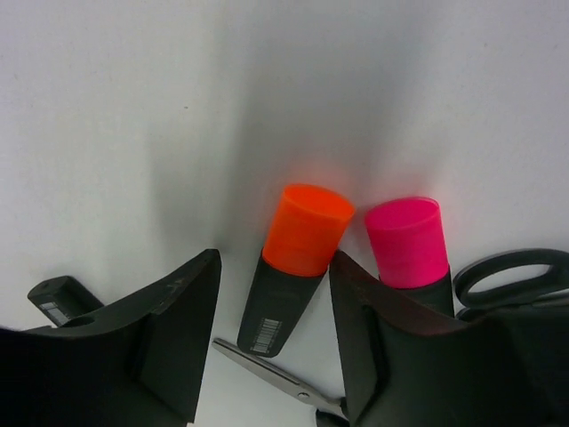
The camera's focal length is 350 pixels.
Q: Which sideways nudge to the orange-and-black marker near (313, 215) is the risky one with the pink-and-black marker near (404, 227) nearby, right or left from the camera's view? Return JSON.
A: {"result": "right"}
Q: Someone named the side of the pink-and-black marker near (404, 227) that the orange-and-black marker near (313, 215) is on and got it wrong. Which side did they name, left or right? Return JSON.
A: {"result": "right"}
